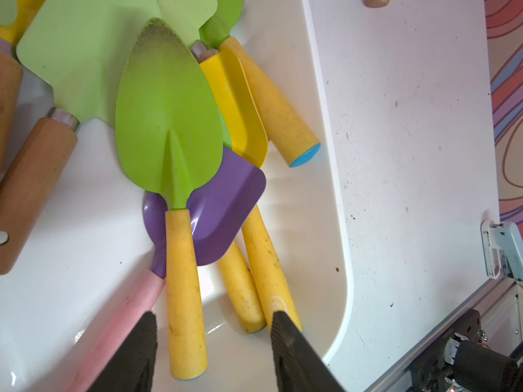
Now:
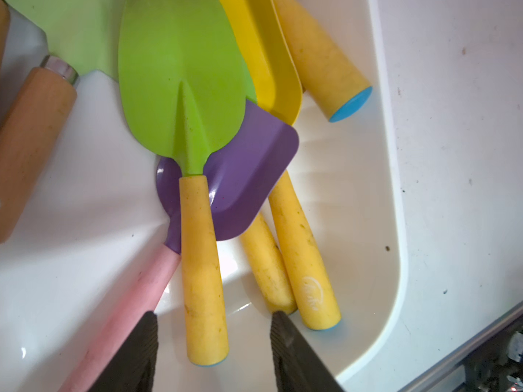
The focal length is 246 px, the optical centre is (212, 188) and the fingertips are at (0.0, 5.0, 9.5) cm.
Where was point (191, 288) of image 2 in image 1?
[175, 309]
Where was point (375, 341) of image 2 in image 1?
[327, 353]
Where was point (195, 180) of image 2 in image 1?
[179, 213]
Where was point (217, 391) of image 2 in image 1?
out of view
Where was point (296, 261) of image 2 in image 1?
[264, 282]
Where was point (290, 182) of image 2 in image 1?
[259, 214]
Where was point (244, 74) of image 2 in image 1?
[221, 124]
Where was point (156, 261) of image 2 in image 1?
[142, 286]
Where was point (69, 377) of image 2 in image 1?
out of view
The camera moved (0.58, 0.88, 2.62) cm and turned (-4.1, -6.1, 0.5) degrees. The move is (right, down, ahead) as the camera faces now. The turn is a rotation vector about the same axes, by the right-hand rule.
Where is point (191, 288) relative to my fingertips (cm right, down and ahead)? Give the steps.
In image 1: (175, 309)
Lens distortion: small
Corrected for the turn = (175, 309) rotated by (4.1, 6.1, -0.5) degrees = (203, 287)
Disparity in x = 203 - 191 = 12 px
Pixels from centre = 203 - 212 = -9 px
Depth = (focal length · move right - pixels from centre · move ahead) / disparity = (246 · 0.58 - (-9) · 2.62) / 12 = (142.68 - (-23.58)) / 12 = 166.26 / 12 = 13.9 cm
Right of the camera ≈ -1.2 cm
Down from the camera ≈ 5.3 cm
Offset = (right, down, depth) - fingertips = (-1.2, 5.3, 13.9) - (0.0, 5.0, 9.5) = (-1.2, 0.3, 4.4) cm
Between the fingers? no
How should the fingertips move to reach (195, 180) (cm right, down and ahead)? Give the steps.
In image 1: (179, 213)
Lens distortion: small, but non-square pixels can throw off triangulation
Estimated depth ≈ 14.0 cm
Right of the camera = (x - centre x) · depth / focal length = (195 - 212) · 14.0 / 246 = -1.0 cm
Down from the camera = (y - centre y) · depth / focal length = (180 - 188) · 14.0 / 246 = -0.5 cm
Offset = (right, down, depth) - fingertips = (-1.0, -0.5, 14.0) - (0.0, 5.0, 9.5) = (-1.0, -5.5, 4.5) cm
Between the fingers? no
